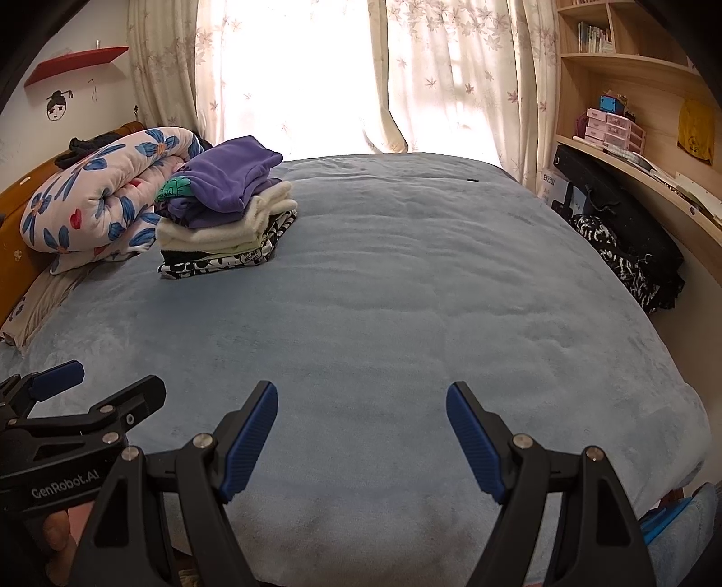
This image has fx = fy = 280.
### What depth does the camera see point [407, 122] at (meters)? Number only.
1.077

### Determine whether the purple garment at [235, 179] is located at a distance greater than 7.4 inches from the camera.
yes

